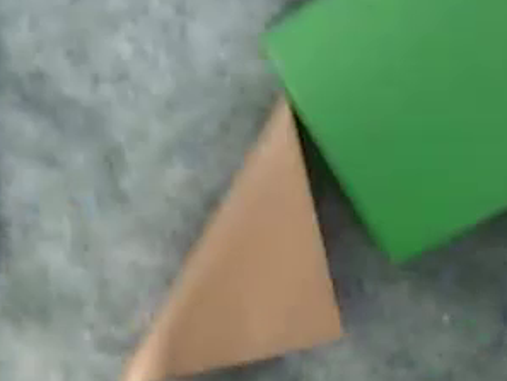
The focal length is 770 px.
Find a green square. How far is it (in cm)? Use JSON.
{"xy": [454, 65], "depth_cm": 9.7}
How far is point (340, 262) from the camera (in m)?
0.116
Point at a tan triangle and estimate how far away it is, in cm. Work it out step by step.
Pixel: (239, 282)
Opposite edges: (199, 241), (339, 323)
Apparent span = √((339 − 199)² + (323 − 241)²) = 162 px
True span ≈ 2.4 cm
Depth = focal length × true span / apparent span = 770 × 2.4 / 162 = 11.4 cm
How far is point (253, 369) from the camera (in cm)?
12.3
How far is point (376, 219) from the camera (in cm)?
10.5
